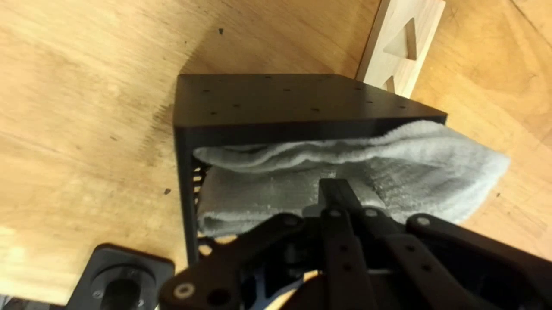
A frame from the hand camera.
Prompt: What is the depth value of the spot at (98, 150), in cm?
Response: About 25.4 cm.

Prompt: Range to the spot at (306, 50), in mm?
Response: Estimated at 264 mm.

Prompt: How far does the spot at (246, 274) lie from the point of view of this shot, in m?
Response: 0.096 m, roughly.

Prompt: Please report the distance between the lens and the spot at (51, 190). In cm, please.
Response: About 25.7 cm from the camera.

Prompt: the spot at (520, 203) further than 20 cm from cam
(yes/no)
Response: yes

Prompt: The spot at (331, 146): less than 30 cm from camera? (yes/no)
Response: yes

